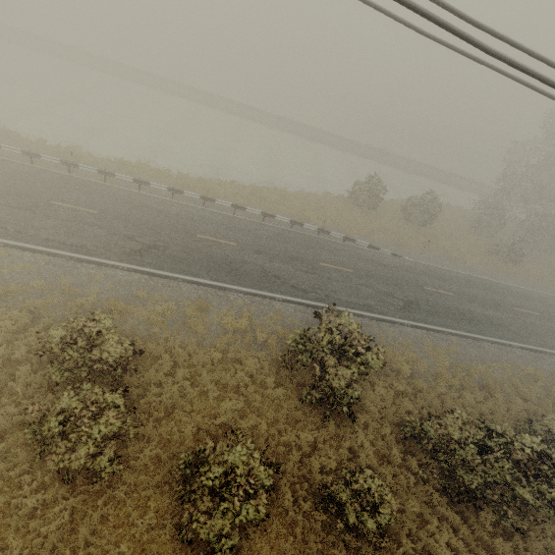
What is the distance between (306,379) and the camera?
12.3m

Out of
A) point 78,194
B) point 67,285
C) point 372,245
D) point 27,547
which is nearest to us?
point 27,547

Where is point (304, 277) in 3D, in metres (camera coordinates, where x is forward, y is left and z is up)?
(17.62, -1.49, -0.02)

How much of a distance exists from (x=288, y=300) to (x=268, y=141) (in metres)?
29.7

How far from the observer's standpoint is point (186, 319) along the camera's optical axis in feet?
43.2

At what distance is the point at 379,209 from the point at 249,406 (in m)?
24.2

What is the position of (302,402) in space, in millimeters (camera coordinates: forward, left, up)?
(10906, -865, -4393)

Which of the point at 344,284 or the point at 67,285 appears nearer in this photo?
the point at 67,285

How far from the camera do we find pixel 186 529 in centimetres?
678

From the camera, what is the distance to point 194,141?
1255 inches

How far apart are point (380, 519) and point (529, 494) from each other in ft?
16.6

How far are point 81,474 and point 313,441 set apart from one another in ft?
23.0

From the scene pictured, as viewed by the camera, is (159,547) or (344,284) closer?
(159,547)

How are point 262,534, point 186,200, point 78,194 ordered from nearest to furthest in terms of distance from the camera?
point 262,534, point 78,194, point 186,200

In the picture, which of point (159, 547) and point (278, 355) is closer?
point (159, 547)

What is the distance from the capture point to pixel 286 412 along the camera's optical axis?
437 inches

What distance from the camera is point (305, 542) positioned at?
8400 millimetres

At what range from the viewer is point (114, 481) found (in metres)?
8.31
